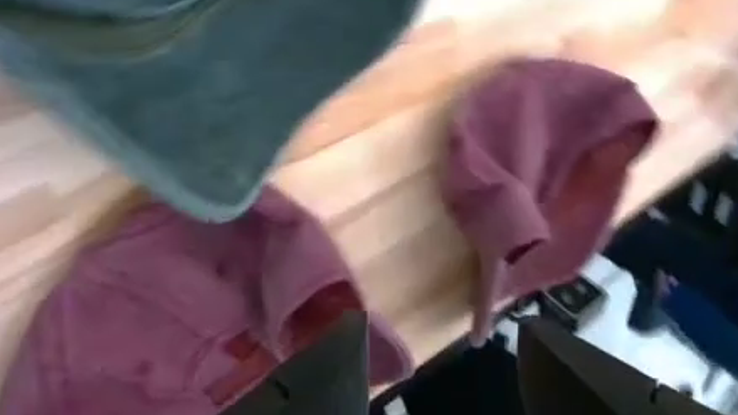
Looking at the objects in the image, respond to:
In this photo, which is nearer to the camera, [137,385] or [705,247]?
[137,385]

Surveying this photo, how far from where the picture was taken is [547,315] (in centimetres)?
48.6

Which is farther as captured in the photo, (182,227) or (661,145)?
(661,145)

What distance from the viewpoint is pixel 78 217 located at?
0.771 feet

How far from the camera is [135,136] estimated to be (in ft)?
0.57

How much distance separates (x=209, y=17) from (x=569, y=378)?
18.7 cm

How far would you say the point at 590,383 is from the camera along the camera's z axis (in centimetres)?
7.2

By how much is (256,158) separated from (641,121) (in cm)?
26.7

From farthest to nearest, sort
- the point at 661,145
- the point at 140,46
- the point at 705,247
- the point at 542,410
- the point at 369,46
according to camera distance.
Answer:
1. the point at 705,247
2. the point at 661,145
3. the point at 369,46
4. the point at 140,46
5. the point at 542,410

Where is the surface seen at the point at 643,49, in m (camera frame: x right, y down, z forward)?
(0.215, -0.124, 0.420)

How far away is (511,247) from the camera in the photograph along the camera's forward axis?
30.6 centimetres

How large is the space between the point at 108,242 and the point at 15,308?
0.05 meters

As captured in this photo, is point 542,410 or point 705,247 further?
point 705,247

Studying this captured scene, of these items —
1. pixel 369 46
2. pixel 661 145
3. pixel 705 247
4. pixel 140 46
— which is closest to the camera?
pixel 140 46

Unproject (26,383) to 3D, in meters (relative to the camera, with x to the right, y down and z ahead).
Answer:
(-0.145, 0.075, 0.233)

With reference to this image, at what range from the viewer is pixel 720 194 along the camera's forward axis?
0.76 meters

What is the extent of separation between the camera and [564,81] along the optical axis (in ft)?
1.15

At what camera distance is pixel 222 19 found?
0.22 m

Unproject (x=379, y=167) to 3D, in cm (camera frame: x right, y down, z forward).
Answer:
(0.6, -2.3, 31.8)

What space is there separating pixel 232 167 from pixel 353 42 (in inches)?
3.19

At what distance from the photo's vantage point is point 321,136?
0.29 metres

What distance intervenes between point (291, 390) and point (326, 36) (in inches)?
7.98

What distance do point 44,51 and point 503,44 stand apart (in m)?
0.25
